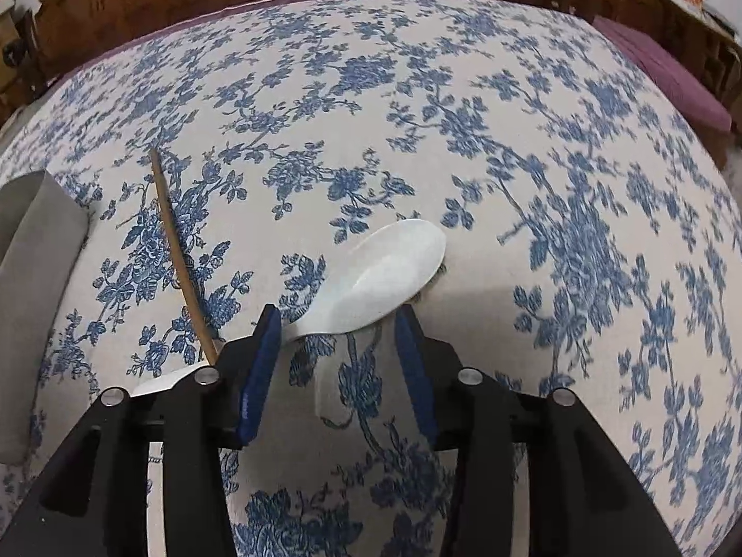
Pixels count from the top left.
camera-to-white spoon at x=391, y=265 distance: 13 centimetres.
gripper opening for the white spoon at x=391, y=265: 3 centimetres.
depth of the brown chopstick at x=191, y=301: 14 centimetres.
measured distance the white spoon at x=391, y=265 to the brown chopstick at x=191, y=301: 9 centimetres.
